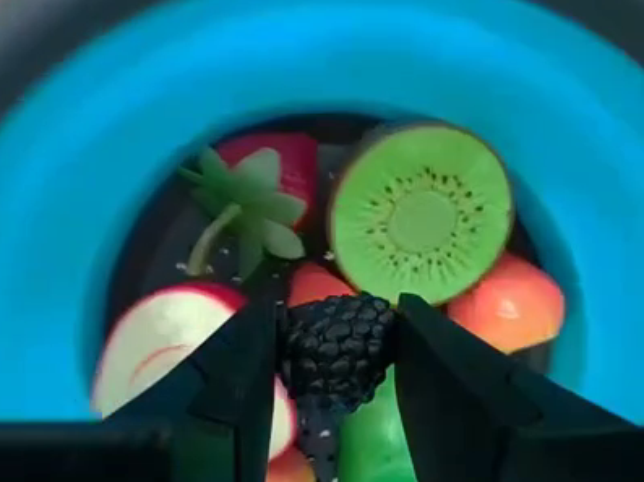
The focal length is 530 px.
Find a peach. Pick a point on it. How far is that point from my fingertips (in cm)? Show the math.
Where the fingertips would meet: at (336, 315), depth ≈ 10.9 cm
Peach: at (511, 297), depth ≈ 14.4 cm
Forward = object depth − fingertip depth = 14.4 − 10.9 = 3.5 cm
Right of the fingertips ≈ 5.1 cm
Down from the fingertips ≈ 0.1 cm
Distance = √(forward² + right² + down²) = √(3.5² + 5.1² + 0.1²) = 6.2 cm
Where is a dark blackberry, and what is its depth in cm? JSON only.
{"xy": [336, 361], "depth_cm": 9.8}
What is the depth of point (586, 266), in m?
0.138
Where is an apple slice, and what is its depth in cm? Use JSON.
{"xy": [167, 348], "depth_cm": 14.3}
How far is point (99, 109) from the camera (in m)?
0.118
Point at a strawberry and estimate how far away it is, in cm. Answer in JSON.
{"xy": [250, 176], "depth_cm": 13.8}
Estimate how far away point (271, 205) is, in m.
0.141
